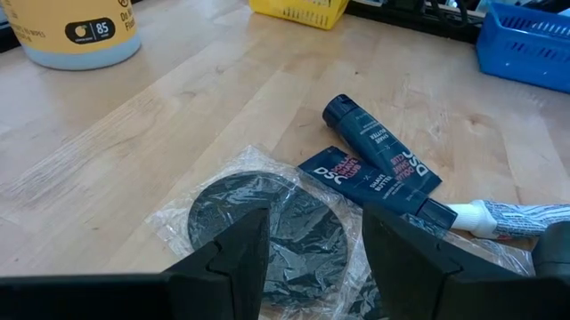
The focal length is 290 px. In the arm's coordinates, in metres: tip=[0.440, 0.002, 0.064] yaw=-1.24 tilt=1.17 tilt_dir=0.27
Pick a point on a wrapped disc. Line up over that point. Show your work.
Wrapped disc: at (305, 236)
Where the gripper would land: (294, 276)
Gap right in the picture ≈ 0.007 m
Gap up in the picture ≈ 0.022 m
Picture right, in the arm's axes = (cos(yaw), sin(yaw)) = (cos(-1.24), sin(-1.24)) = (0.325, -0.946)
Picture up, in the arm's axes = (-sin(yaw), cos(yaw)) = (0.946, 0.325)
Move = gap right × picture right + gap up × picture up = 0.007 × (0.325, -0.946) + 0.022 × (0.946, 0.325) = (0.023, 0.001) m
Target = tip + move = (0.440, 0.002) + (0.023, 0.001) = (0.463, 0.003) m
Length of the move = √(0.023² + 0.001²) = 0.023 m
Lined up before the move (within 0.02 m)? 0.023 ≥ 0.02, so no
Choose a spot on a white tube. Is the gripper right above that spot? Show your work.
White tube: at (508, 218)
Where the gripper would land: (294, 276)
Gap right in the picture ≈ 0.135 m
Gap up in the picture ≈ 0.041 m
Picture right, in the arm's axes = (cos(yaw), sin(yaw)) = (cos(-1.24), sin(-1.24)) = (0.325, -0.946)
Picture up, in the arm's axes = (-sin(yaw), cos(yaw)) = (0.946, 0.325)
Move = gap right × picture right + gap up × picture up = 0.135 × (0.325, -0.946) + 0.041 × (0.946, 0.325) = (0.083, -0.114) m
Target = tip + move = (0.440, 0.002) + (0.083, -0.114) = (0.523, -0.112) m
Length of the move = √(0.083² + (-0.114)²) = 0.141 m
Lined up (within 0.02 m)? 0.141 ≥ 0.02, so no
